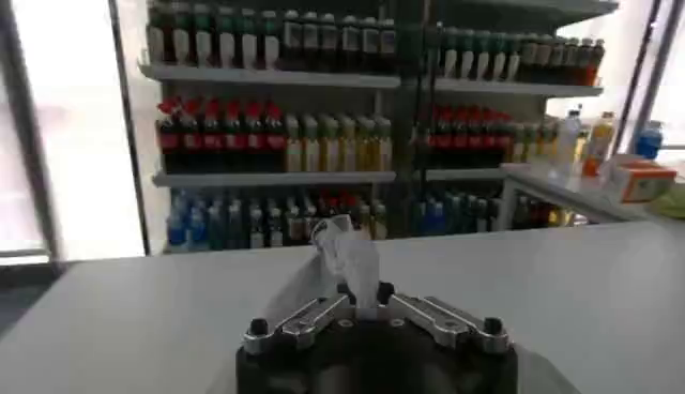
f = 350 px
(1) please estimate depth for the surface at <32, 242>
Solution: Approximately 70.3 inches
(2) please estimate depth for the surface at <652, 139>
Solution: Approximately 43.1 inches
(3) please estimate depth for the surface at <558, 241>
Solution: Approximately 27.0 inches
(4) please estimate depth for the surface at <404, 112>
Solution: Approximately 52.9 inches
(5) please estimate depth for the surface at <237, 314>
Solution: Approximately 17.1 inches
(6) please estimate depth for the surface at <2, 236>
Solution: Approximately 69.0 inches
